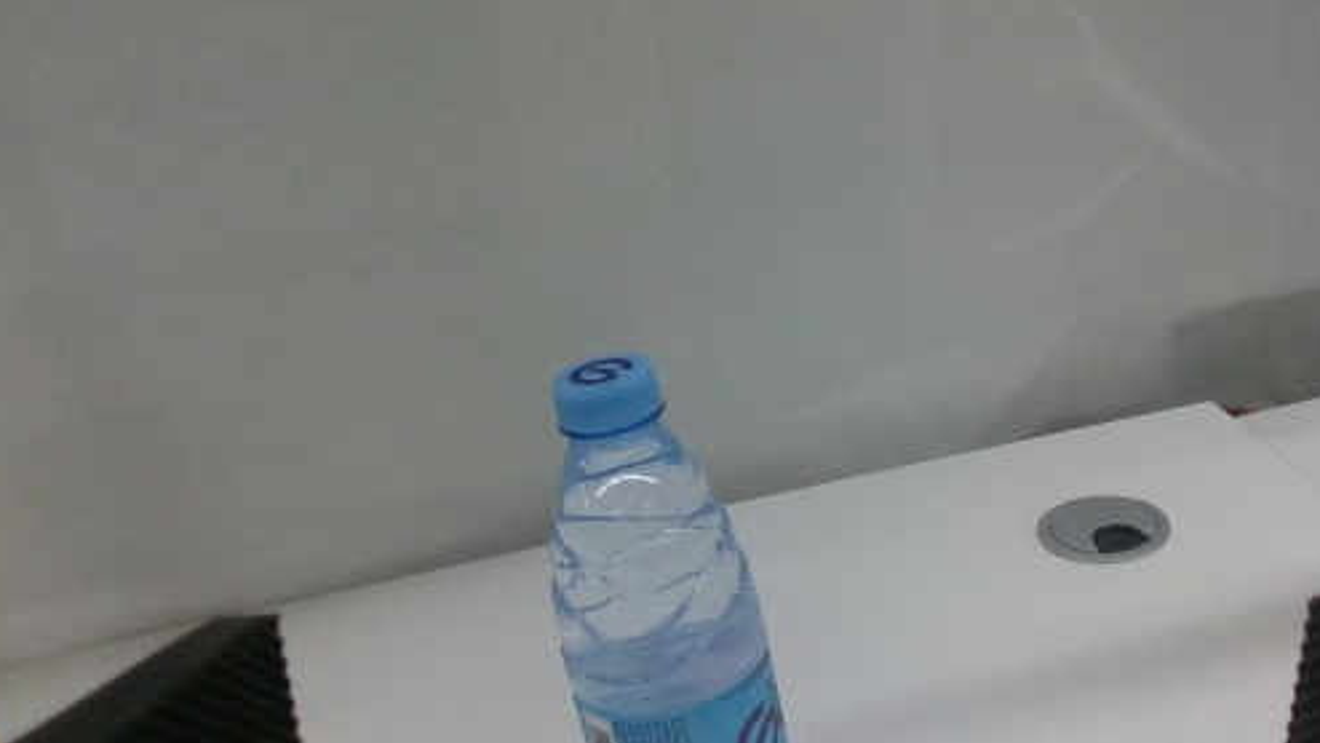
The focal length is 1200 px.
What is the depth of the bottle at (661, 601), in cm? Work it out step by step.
True span ≈ 6.3 cm
Edges: (558, 626), (751, 581)
Span in pixels = sqrt((751 - 558)^2 + (626 - 581)^2) = 198 px
Distance = focal length * true span / span in pixels = 1200 * 6.3 / 198 = 38.2 cm
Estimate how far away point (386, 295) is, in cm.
58.8
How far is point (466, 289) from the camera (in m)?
0.59
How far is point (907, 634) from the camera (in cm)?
50.5
